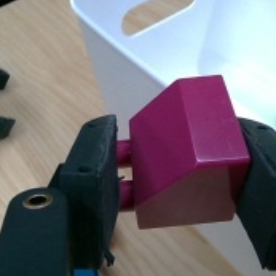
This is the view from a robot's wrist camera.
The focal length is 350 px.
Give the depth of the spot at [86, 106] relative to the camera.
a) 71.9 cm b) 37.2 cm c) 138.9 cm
b) 37.2 cm
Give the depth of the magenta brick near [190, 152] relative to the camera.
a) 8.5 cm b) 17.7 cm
a) 8.5 cm
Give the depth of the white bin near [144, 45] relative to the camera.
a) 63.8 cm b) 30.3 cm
b) 30.3 cm
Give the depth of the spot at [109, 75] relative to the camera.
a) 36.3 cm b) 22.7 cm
b) 22.7 cm
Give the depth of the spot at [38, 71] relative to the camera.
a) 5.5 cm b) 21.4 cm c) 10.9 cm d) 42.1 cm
d) 42.1 cm
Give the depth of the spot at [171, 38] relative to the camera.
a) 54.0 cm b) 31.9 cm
b) 31.9 cm
